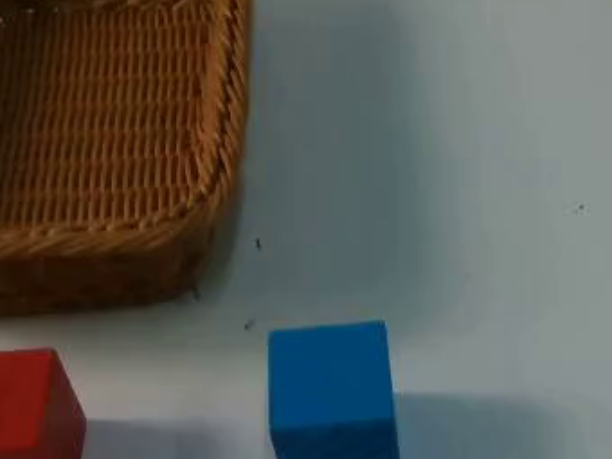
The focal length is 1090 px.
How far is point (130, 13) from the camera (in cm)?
67.7
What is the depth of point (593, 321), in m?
0.510
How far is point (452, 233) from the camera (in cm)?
55.1
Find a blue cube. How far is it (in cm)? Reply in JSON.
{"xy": [332, 387], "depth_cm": 42.9}
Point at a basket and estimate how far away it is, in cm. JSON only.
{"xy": [44, 94], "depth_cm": 62.6}
